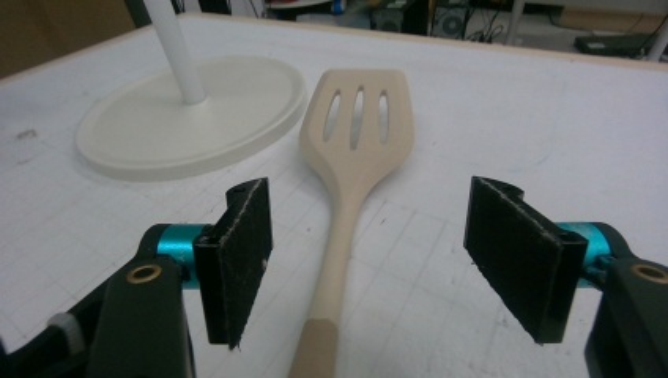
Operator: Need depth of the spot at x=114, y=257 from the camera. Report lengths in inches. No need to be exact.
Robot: 8 in.
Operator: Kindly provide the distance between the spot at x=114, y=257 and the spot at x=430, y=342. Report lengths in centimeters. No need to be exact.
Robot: 18 cm.
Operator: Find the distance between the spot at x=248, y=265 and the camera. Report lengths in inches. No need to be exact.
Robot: 3 in.
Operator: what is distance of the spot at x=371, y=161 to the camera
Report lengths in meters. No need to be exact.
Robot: 0.22 m.
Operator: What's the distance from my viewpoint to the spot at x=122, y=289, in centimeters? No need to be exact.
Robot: 6 cm.
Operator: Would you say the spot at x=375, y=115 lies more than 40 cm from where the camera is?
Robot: No.
